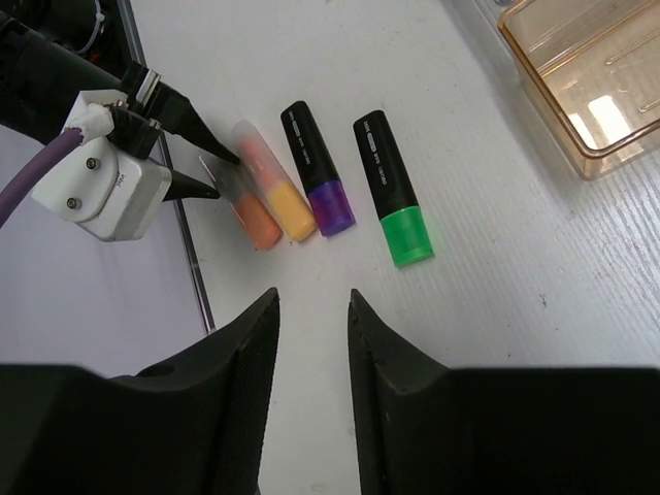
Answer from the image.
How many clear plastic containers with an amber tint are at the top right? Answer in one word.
One

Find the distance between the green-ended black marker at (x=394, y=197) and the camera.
around 25.4 cm

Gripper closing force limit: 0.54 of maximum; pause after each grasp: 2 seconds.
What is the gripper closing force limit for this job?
0.54 of maximum

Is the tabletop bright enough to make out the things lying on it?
Yes, the tabletop is lit well enough to see the things on it clearly.

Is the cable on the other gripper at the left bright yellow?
No, it's purple.

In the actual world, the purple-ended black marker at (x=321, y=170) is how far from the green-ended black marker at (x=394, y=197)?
around 6.0 cm

